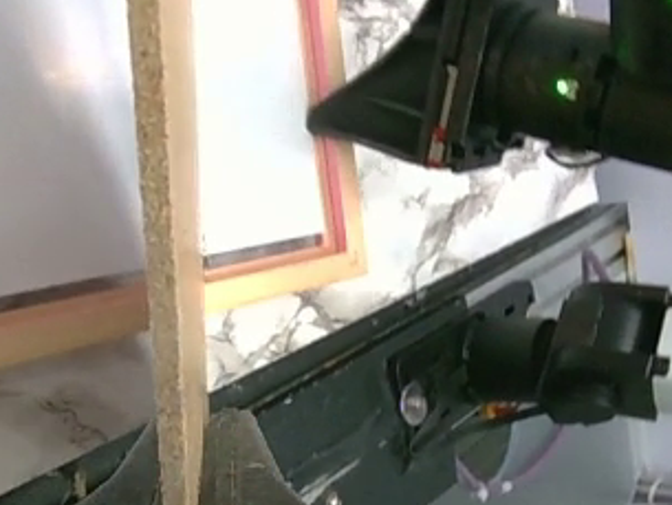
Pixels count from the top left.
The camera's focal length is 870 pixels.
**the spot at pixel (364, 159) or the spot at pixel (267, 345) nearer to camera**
the spot at pixel (267, 345)

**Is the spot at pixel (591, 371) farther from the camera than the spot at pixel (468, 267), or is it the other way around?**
the spot at pixel (468, 267)

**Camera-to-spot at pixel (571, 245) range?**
approximately 80 cm

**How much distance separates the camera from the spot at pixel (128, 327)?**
approximately 42 cm

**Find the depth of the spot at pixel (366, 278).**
approximately 57 cm

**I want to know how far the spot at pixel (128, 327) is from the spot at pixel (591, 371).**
approximately 30 cm

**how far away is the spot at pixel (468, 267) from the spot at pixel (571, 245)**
approximately 17 cm

